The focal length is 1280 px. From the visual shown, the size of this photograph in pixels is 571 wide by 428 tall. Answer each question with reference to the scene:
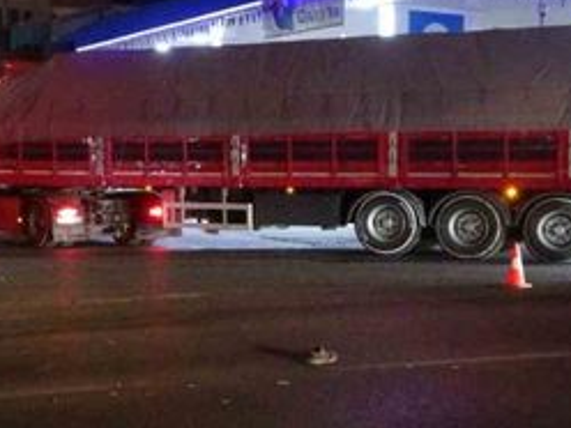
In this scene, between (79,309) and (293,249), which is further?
(293,249)

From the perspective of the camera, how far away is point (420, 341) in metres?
10.6

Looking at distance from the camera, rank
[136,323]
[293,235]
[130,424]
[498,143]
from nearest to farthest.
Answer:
[130,424]
[136,323]
[498,143]
[293,235]

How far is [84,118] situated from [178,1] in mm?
15852

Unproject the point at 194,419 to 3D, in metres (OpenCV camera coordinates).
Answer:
(-0.53, 1.21, 7.53)

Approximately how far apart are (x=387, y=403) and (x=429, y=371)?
1.20 meters

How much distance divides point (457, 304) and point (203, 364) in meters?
4.44

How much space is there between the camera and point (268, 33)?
108 ft

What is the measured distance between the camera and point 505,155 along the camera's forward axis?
19.0m

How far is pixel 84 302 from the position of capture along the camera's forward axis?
13.0 metres

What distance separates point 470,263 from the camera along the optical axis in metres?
18.6

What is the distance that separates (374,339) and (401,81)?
9373 mm

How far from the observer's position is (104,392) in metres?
8.30

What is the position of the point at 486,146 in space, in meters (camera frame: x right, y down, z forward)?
(2.92, -0.99, 19.06)

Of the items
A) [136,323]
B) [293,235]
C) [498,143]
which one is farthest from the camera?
[293,235]

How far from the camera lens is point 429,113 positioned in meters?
19.2

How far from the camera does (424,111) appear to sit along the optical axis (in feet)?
63.3

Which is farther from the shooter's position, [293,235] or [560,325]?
[293,235]

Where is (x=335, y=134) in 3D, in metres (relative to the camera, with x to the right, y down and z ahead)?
(0.75, -1.22, 19.77)

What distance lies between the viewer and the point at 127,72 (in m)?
21.2

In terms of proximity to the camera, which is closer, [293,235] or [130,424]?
[130,424]

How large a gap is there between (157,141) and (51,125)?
1.91 metres

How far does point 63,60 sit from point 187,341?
12143 millimetres
